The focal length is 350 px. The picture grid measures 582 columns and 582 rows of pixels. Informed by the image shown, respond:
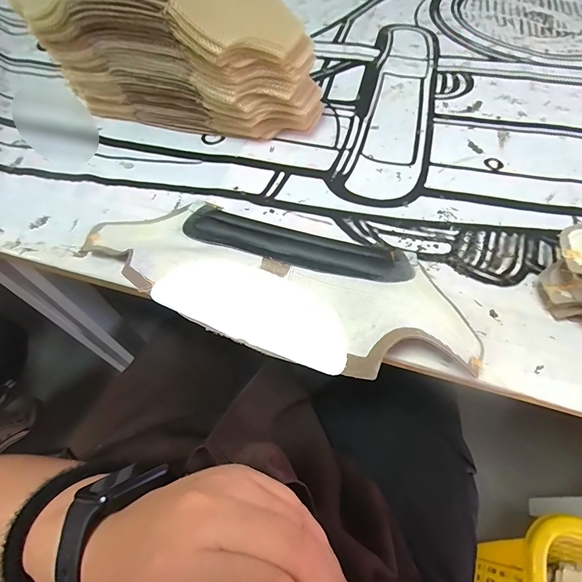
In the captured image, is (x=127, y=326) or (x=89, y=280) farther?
(x=127, y=326)

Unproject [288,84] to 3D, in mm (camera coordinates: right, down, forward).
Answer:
(-2, -225, 382)

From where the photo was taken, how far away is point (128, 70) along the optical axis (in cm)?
39.1

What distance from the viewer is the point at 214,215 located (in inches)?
14.67

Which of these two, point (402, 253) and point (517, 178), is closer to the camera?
point (402, 253)

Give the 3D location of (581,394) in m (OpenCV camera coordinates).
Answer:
(0.225, 0.080, 0.271)

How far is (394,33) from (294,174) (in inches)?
14.55

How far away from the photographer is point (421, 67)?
1.713 feet

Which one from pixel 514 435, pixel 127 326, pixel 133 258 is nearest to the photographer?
pixel 133 258

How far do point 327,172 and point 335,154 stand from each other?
0.04 metres

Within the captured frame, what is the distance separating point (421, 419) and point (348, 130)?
377mm

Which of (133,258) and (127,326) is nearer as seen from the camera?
(133,258)

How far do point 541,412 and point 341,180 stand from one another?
0.92 m

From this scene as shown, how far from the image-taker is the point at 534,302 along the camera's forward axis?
31.0cm

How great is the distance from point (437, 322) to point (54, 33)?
485mm

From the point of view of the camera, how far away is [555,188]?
1.262 feet

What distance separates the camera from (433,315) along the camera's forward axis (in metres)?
0.28

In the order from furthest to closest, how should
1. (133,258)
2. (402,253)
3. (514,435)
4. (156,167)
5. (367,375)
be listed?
(514,435) > (156,167) > (402,253) > (133,258) > (367,375)

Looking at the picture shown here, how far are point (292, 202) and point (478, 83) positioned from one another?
343 millimetres

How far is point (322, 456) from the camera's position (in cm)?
39.4

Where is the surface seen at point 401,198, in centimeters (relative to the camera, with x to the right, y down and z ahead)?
(12.2, -10.3, 38.8)

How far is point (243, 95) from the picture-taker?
1.247 feet

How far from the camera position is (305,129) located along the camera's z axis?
17.59 inches
